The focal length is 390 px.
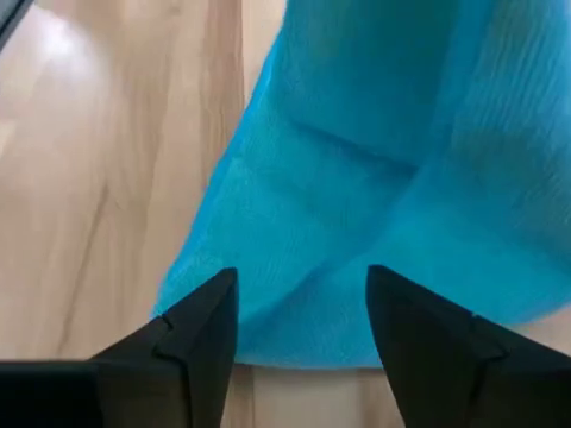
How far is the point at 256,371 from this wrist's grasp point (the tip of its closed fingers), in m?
0.043

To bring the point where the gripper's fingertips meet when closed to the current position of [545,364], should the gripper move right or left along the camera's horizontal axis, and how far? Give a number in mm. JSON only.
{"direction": "right", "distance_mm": 34}

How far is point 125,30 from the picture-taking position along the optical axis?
278 mm

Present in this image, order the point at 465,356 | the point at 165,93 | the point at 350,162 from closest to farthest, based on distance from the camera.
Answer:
1. the point at 465,356
2. the point at 350,162
3. the point at 165,93

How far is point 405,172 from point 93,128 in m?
0.171

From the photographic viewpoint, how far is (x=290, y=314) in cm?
14.0

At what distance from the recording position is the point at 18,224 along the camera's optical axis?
17.7 centimetres

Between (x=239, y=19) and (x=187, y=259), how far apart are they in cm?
19.5

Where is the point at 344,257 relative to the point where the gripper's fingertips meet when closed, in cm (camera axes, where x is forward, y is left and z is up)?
(4.3, -1.8, 0.2)

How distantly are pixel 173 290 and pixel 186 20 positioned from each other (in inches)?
8.56

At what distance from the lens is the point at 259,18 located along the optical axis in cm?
27.1

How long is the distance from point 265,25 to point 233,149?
0.399ft

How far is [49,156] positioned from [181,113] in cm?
7.6

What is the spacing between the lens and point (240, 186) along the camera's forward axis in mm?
175

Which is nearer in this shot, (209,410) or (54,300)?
(209,410)

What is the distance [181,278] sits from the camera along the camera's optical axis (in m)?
0.151

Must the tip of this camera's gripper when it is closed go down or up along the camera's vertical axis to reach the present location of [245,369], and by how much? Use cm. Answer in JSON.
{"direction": "down", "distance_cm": 3.4}

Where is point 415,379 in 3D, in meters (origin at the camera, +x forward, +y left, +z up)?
(0.081, -0.027, -0.034)

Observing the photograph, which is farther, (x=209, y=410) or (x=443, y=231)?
(x=443, y=231)

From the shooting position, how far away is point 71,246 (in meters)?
0.167

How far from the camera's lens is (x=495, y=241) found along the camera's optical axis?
0.492 ft

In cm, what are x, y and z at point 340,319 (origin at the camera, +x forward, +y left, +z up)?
(13.9, -2.0, -3.8)

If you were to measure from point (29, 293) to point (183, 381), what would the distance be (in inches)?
5.27

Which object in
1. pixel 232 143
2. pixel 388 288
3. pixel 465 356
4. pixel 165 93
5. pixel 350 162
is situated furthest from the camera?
pixel 165 93

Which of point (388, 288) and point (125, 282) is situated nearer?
point (388, 288)

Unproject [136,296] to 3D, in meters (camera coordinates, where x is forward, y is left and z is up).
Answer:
(0.150, 0.060, -0.033)

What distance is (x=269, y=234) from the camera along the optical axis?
160mm
